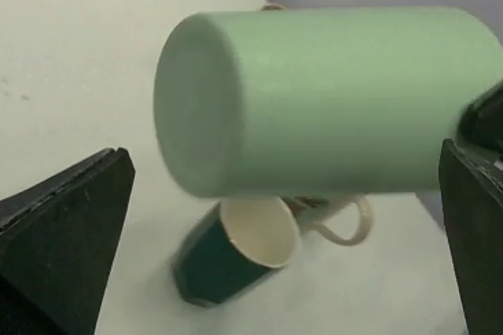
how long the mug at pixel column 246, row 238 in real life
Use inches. 5.0
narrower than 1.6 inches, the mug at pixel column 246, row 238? No.
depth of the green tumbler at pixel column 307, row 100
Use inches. 7.6
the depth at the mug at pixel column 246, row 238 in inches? 18.2
